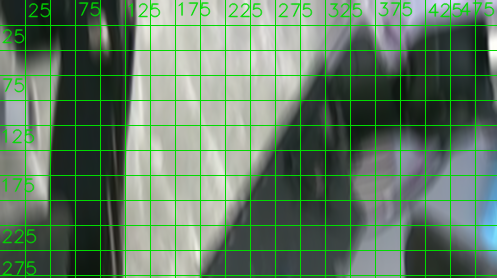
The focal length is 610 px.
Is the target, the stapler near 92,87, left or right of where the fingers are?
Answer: left
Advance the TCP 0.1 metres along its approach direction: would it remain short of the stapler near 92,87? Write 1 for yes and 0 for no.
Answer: 0
